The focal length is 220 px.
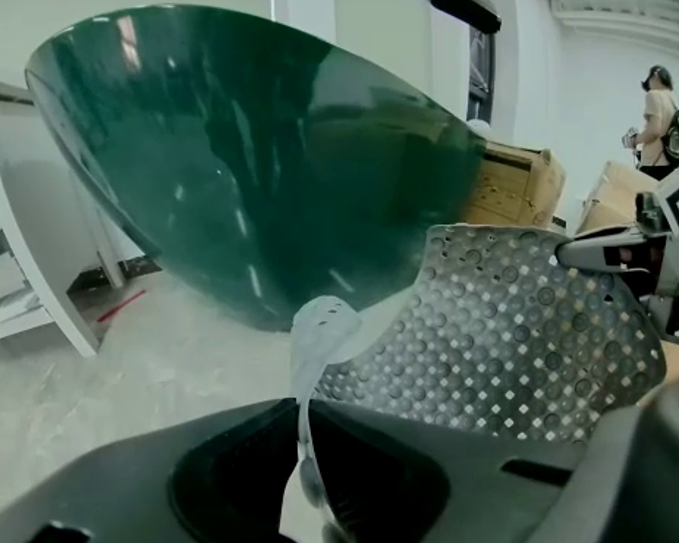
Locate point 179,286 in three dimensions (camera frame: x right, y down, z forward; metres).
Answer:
(-0.441, 0.037, 0.517)

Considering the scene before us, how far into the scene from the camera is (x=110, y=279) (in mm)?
490

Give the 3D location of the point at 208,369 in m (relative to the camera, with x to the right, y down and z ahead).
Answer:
(-0.232, 0.176, 0.331)

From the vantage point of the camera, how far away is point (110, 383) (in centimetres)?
25.1

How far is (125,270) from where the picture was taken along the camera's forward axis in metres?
0.53

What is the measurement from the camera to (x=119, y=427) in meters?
0.20

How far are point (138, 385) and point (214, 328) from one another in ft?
0.63

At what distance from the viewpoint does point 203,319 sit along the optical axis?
0.43 m

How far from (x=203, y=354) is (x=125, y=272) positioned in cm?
49.9

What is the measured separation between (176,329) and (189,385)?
156 millimetres

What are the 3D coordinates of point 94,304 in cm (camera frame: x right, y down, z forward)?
(-71.5, 8.3, 41.3)

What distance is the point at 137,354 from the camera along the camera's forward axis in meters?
0.32

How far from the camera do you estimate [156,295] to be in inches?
18.60

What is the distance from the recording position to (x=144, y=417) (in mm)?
227

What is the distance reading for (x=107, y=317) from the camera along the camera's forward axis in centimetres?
38.2
